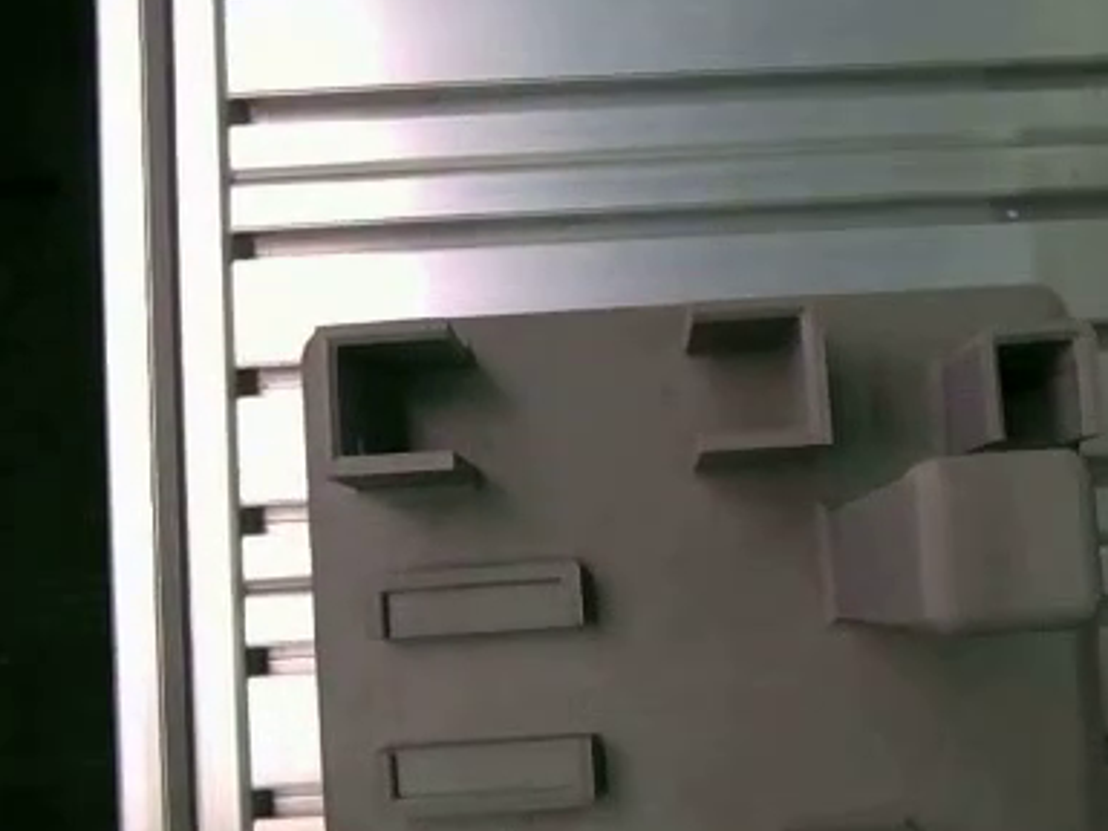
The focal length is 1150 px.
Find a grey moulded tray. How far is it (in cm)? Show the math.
Pixel: (728, 633)
Edge pixels: (323, 708), (1092, 666)
Span in the image = √((1092 - 323)² + (708 - 666)²) = 770 px
Real span ≈ 21.4 cm
Distance from the camera = focal length · real span / span in the image = 1150 · 21.4 / 770 = 32.0 cm
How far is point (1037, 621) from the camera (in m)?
0.182
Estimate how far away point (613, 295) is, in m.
0.326
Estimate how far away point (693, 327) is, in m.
0.292
